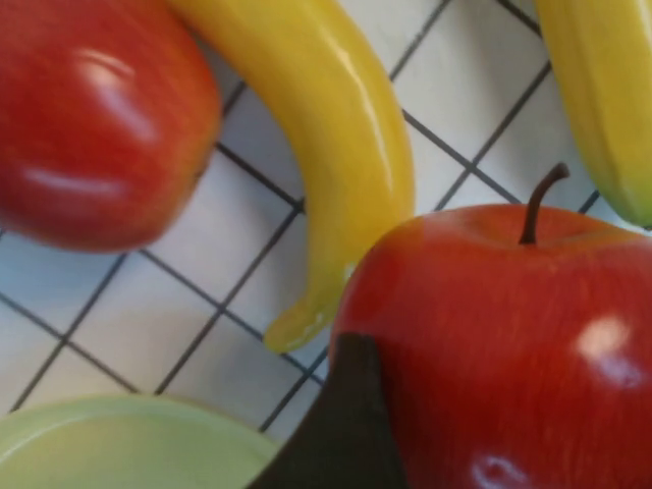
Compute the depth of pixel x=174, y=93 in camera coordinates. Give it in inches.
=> Looks like 6.3 in.
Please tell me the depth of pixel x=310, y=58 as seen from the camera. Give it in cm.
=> Close to 17.6 cm.
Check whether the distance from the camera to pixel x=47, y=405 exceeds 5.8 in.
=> Yes
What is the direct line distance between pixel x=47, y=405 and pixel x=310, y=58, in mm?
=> roughly 159 mm
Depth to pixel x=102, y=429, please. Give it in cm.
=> I'd estimate 23.1 cm.
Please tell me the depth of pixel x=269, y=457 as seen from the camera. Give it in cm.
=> Roughly 22.3 cm from the viewpoint.
